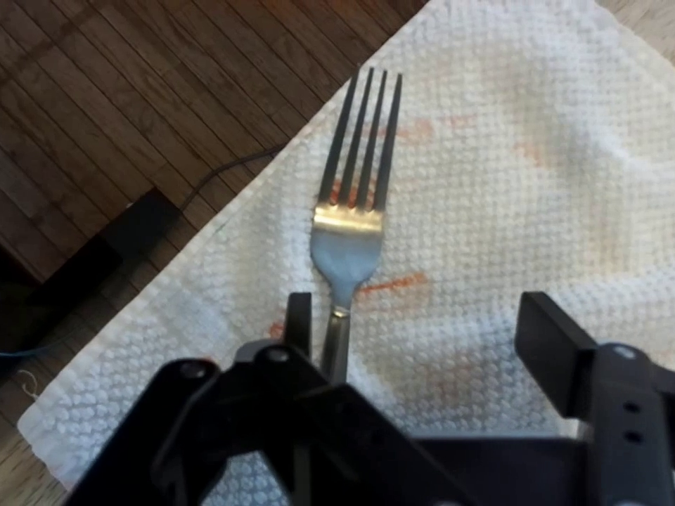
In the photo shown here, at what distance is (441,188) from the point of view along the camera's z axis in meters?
0.20

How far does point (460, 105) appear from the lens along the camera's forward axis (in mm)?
208

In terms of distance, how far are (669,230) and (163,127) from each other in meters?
1.10

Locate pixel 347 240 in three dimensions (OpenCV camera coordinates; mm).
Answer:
(4, -5, 194)

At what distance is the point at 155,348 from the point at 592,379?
0.14 meters

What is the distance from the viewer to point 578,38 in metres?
0.22

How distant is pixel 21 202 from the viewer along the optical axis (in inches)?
42.33

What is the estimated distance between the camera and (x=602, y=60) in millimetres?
217

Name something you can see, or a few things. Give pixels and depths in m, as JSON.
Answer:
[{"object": "fork", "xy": [348, 254], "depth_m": 0.193}, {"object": "white towel", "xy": [502, 197], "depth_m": 0.206}]

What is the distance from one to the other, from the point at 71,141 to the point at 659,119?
1.15m

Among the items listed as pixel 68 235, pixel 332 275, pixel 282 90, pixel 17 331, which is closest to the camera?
pixel 332 275

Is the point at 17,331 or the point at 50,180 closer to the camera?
the point at 17,331

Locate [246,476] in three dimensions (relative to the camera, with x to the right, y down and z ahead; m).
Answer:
(-0.032, 0.078, 0.177)

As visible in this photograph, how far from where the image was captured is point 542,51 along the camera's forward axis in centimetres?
21.4

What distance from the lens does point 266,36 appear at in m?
1.20

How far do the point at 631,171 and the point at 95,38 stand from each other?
1.23m

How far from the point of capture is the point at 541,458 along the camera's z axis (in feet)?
0.30

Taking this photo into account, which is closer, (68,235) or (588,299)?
(588,299)
